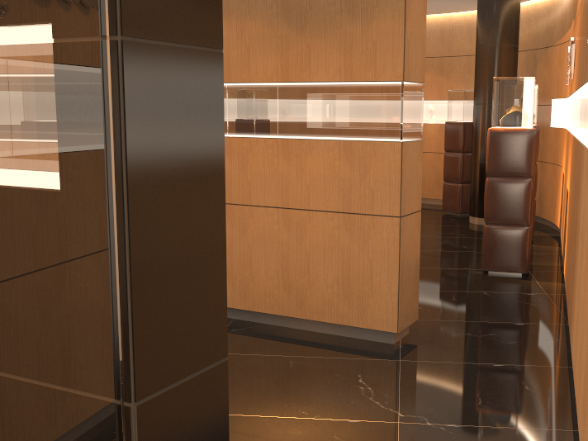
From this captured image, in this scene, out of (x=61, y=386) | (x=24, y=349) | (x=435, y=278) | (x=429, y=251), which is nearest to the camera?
(x=24, y=349)

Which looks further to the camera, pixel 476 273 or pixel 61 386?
pixel 476 273

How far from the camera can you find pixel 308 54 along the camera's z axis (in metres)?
5.20

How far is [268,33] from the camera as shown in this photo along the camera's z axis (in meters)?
5.34

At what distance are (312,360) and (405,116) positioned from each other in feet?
5.78

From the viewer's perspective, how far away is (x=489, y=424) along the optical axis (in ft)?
12.7

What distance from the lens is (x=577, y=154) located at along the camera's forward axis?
5.39 metres

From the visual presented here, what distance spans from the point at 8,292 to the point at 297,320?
14.0 ft

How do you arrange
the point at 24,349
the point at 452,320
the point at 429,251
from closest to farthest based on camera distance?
the point at 24,349 < the point at 452,320 < the point at 429,251

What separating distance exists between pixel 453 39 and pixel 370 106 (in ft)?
26.6

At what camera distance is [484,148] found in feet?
34.7

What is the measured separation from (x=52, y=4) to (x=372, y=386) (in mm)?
3381

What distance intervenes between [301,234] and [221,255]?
3.34 metres

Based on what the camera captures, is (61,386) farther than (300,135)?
No

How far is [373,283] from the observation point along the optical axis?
5177 millimetres

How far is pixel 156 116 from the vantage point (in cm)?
181

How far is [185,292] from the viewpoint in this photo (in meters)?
1.96

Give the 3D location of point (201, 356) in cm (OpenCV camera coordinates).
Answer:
(-26, 38, 204)

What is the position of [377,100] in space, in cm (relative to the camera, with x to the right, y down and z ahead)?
(57, -82, 499)

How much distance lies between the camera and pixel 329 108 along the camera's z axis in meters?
5.18

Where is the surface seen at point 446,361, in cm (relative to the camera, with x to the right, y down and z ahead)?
(102, 94, 485)

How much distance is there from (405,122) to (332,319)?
153 centimetres
